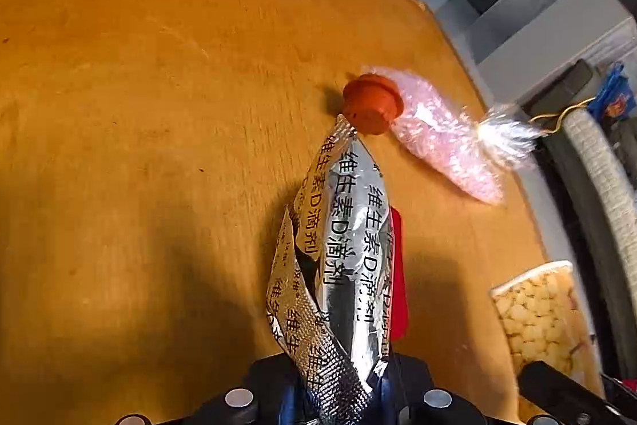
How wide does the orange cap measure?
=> Close to 44 millimeters.
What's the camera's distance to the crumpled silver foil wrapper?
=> Roughly 93 millimeters.
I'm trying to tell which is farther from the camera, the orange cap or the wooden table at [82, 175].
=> The orange cap lies farther out.
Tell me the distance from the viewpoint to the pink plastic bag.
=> Maybe 261 millimeters.
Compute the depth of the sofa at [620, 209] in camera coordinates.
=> Around 1279 millimeters.
